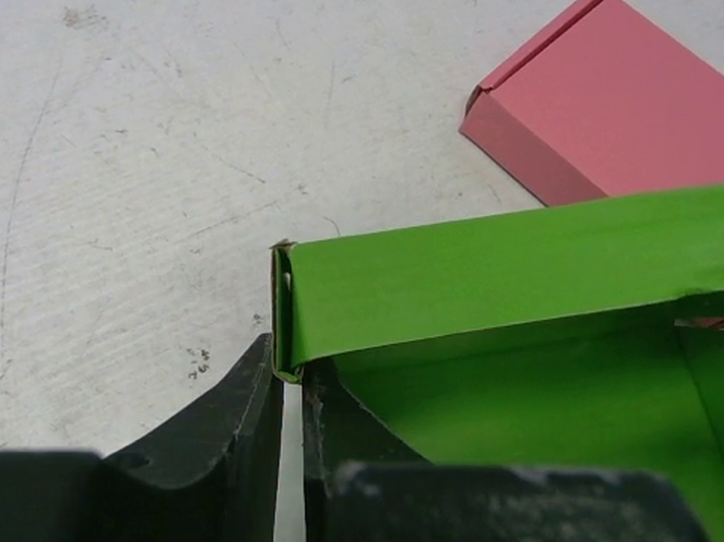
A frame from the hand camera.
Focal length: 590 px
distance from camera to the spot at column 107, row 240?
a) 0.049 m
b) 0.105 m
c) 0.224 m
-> c)
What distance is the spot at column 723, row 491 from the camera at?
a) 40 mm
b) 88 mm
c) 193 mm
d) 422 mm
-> c)
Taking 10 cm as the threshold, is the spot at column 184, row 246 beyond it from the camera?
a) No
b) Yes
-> b)
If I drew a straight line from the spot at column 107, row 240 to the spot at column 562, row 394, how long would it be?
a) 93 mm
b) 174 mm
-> b)
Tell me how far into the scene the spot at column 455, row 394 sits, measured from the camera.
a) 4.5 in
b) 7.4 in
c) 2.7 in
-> b)
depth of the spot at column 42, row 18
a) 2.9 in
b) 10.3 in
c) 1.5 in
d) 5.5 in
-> b)
